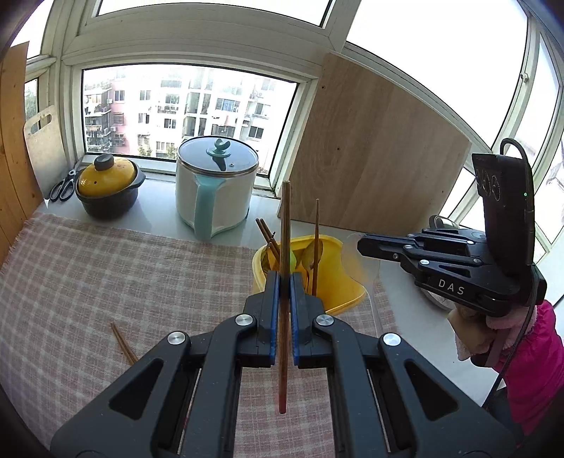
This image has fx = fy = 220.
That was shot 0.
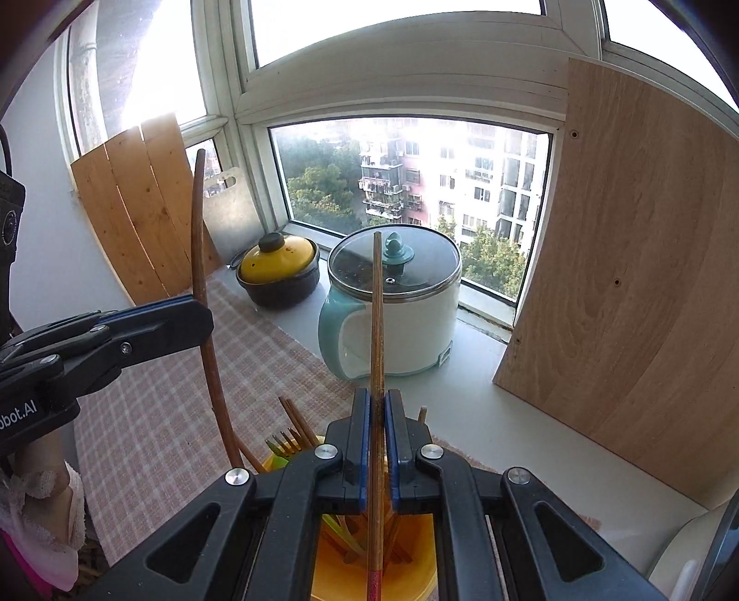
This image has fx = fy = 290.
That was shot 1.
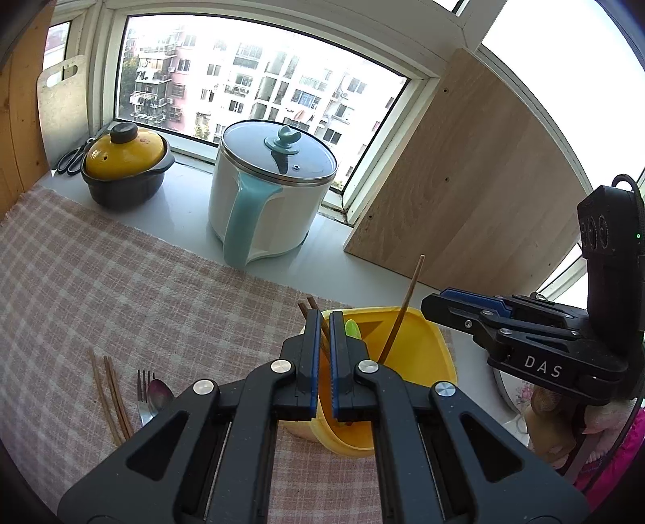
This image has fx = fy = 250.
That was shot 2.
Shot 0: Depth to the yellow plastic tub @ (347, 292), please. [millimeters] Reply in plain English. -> That's 307 mm.
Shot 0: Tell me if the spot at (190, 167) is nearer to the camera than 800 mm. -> yes
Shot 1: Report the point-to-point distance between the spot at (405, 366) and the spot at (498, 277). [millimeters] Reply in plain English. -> Best guess: 226 mm.
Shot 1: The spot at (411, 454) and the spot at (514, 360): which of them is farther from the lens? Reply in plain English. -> That would be the spot at (514, 360).
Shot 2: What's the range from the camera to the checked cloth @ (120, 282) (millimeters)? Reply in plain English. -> The checked cloth @ (120, 282) sits about 245 mm away.
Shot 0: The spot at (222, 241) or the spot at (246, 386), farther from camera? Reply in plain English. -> Looks like the spot at (222, 241).
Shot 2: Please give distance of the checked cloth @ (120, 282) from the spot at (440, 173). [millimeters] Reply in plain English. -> They're about 496 mm apart.
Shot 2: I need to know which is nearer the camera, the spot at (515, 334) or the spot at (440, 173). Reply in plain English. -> The spot at (515, 334) is the nearer one.
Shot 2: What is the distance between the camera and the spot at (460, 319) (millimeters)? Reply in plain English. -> It's roughly 135 mm from the lens.
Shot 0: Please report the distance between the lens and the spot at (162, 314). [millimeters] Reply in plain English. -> It's 285 mm away.
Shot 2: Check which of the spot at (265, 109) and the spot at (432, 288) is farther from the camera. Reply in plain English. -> My answer is the spot at (432, 288).
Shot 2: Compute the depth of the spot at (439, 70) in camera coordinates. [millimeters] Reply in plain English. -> 272 mm.
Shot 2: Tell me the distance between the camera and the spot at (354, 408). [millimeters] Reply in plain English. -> Its depth is about 65 mm.
